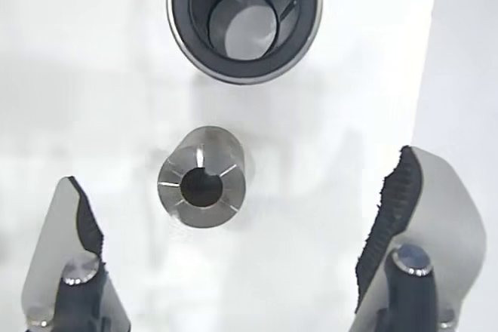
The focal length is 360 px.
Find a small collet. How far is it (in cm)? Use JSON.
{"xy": [198, 188], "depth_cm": 15.4}
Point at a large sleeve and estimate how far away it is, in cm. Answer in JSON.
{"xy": [245, 1], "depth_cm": 17.8}
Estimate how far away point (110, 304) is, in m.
0.084
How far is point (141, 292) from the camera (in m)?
0.221
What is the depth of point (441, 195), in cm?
9.0
